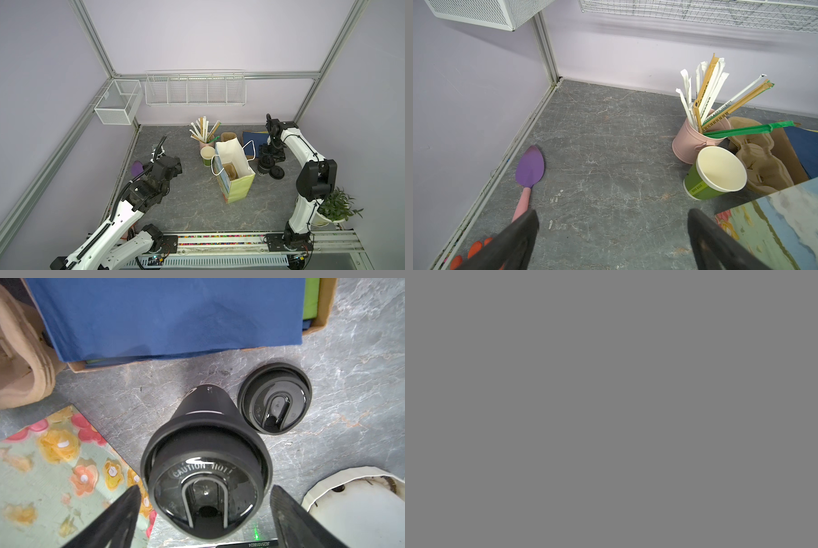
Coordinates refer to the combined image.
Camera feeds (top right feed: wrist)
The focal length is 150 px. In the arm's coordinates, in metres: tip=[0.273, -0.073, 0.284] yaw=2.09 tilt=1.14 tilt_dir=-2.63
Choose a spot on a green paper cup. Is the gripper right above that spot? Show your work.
Green paper cup: pixel (715, 172)
Going straight down, the gripper lands at: (603, 250)
Error right in the image ≈ 0.253 m
Error up in the image ≈ 0.131 m
Image right, in the arm's axes = (cos(yaw), sin(yaw)) = (cos(2.09), sin(2.09)) = (-0.496, 0.868)
Image up, in the arm's axes = (-sin(yaw), cos(yaw)) = (-0.868, -0.496)
Move = error right × image right + error up × image up = 0.253 × (-0.496, 0.868) + 0.131 × (-0.868, -0.496) = (-0.239, 0.155) m
Target = tip + move = (0.273, -0.073) + (-0.239, 0.155) = (0.034, 0.082) m
Length of the move = √((-0.239)² + 0.155²) = 0.285 m
Lined up (within 0.02 m)? 0.285 ≥ 0.02, so no
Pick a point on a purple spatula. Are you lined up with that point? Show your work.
Purple spatula: pixel (530, 168)
Going straight down, the gripper lands at: (603, 250)
Error right in the image ≈ -0.197 m
Error up in the image ≈ 0.165 m
Image right, in the arm's axes = (cos(yaw), sin(yaw)) = (cos(2.09), sin(2.09)) = (-0.496, 0.868)
Image up, in the arm's axes = (-sin(yaw), cos(yaw)) = (-0.868, -0.496)
Move = error right × image right + error up × image up = -0.197 × (-0.496, 0.868) + 0.165 × (-0.868, -0.496) = (-0.046, -0.253) m
Target = tip + move = (0.273, -0.073) + (-0.046, -0.253) = (0.227, -0.326) m
Length of the move = √((-0.046)² + (-0.253)²) = 0.257 m
Lined up (within 0.02 m)? 0.257 ≥ 0.02, so no
